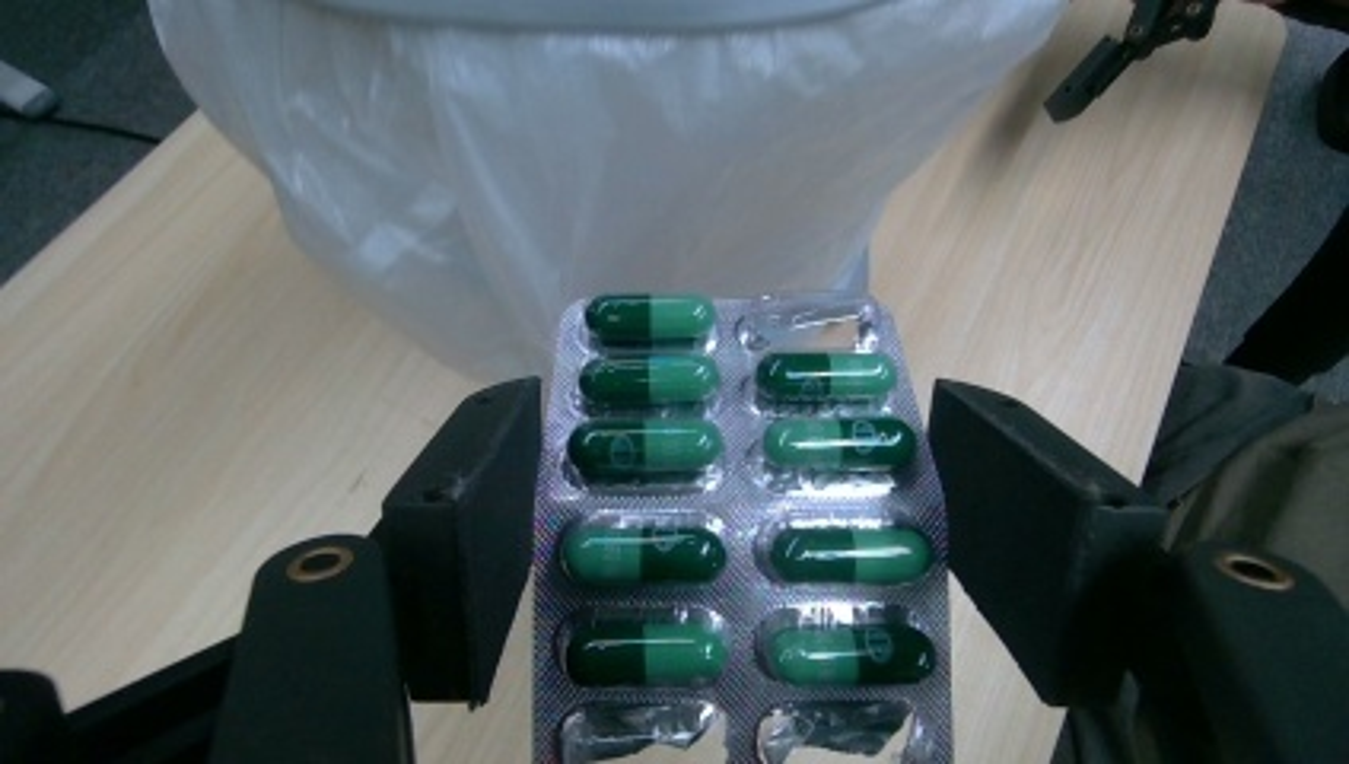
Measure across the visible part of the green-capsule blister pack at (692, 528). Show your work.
Actual span ≈ 4.9 cm
Edges: (539, 528), (943, 528)
Span in pixels = 943 − 539 = 404 px
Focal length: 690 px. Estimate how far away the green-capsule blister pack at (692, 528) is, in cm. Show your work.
Depth = focal length × actual span ÷ span in pixels = 690 × 4.9 ÷ 404 = 8.4 cm
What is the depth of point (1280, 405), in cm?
46.9
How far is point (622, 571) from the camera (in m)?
0.078
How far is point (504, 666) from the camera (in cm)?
31.3
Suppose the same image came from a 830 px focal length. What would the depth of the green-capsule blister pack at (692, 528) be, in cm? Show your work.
Depth = focal length × actual span ÷ span in pixels = 830 × 4.9 ÷ 404 = 10.1 cm
